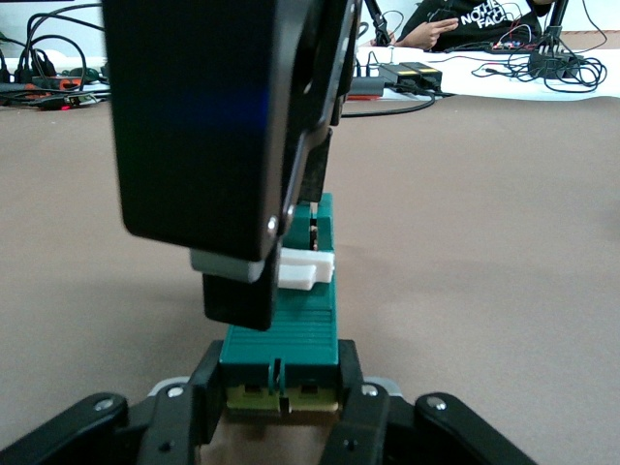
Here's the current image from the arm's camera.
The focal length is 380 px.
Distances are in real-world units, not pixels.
Between the point at column 479, row 143 and the point at column 202, row 423, the distance is 0.40 m.
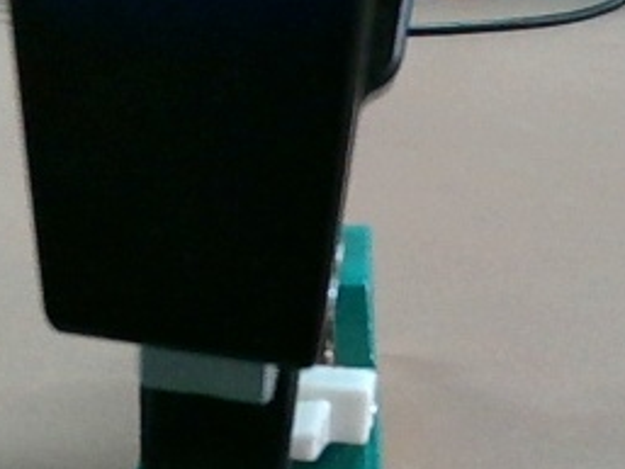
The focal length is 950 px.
Between the point at column 1, row 273 and the point at column 64, row 382, the distance is 0.07 m.
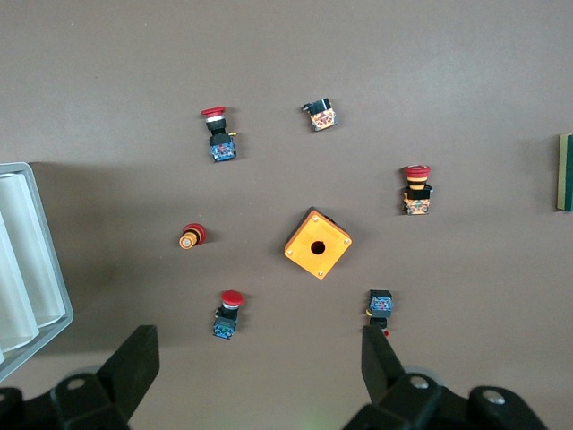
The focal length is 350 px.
Between the point at column 500, row 94 and the point at column 554, row 145, the distance is 0.12 m.
